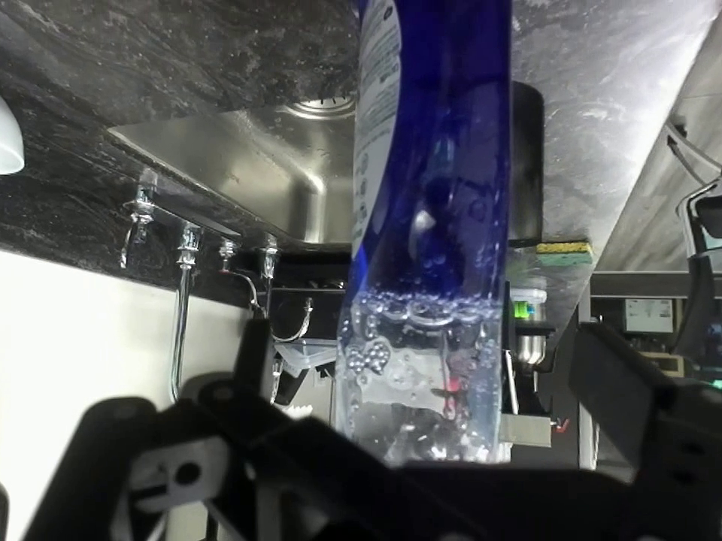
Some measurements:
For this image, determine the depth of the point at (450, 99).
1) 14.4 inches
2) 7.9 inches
2)
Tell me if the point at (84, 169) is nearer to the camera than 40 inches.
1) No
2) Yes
2)
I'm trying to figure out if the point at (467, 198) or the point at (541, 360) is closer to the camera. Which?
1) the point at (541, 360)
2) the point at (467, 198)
2)
